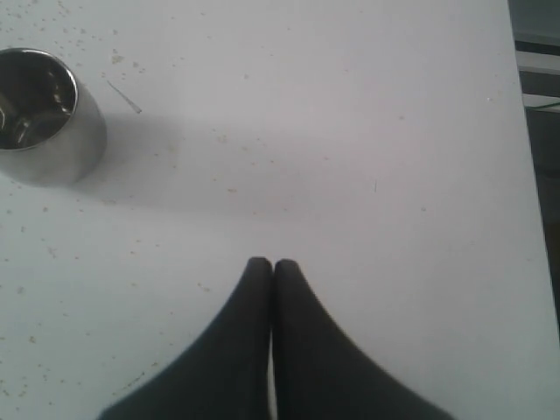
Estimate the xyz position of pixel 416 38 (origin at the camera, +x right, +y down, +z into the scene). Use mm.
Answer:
(136, -152, 429)

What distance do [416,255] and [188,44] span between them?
0.888 ft

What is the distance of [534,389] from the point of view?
0.325 meters

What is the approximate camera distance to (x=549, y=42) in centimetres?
54.8

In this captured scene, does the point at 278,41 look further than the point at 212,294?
Yes

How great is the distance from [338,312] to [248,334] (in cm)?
26.1

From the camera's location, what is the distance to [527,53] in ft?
1.736

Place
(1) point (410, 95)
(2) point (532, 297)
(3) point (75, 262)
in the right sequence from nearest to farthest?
(3) point (75, 262)
(2) point (532, 297)
(1) point (410, 95)

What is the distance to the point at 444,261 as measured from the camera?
35.2 centimetres

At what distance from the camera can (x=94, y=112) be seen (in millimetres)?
311

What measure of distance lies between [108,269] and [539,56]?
1.773 ft

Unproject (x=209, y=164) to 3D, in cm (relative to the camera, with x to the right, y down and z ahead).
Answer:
(-5.7, -2.2, 35.5)

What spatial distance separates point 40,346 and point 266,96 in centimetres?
25.7

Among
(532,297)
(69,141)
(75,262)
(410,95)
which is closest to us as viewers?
(69,141)

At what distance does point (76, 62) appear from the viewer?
37.0 centimetres

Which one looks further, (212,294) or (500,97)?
(500,97)

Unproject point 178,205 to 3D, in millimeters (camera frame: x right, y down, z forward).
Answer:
(-79, 11, 340)

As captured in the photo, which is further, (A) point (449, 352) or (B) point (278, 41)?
(B) point (278, 41)

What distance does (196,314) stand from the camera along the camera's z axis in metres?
0.313

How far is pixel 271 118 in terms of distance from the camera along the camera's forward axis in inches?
14.85

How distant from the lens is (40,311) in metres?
0.301

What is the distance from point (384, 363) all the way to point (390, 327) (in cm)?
2.6

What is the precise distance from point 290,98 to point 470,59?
0.189 meters
